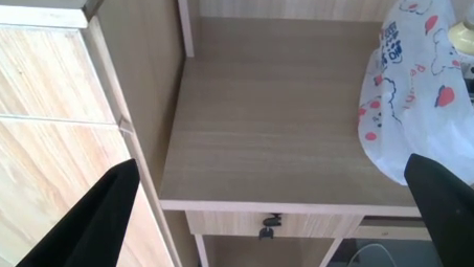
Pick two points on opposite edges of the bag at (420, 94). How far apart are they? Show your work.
Actual size ≈ 15.2 cm
Opposite edges: (358, 119), (463, 78)
Size in pixels = sqrt((463 - 358)^2 + (119 - 78)^2) = 113 px
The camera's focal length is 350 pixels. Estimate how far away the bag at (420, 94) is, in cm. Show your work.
Distance from the camera = focal length * actual size / size in pixels = 350 * 15.2 / 113 = 47.1 cm
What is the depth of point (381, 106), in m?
0.518
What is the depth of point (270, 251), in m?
1.087
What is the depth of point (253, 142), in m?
0.559
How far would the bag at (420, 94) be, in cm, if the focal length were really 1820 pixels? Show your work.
Distance from the camera = focal length * actual size / size in pixels = 1820 * 15.2 / 113 = 244.8 cm
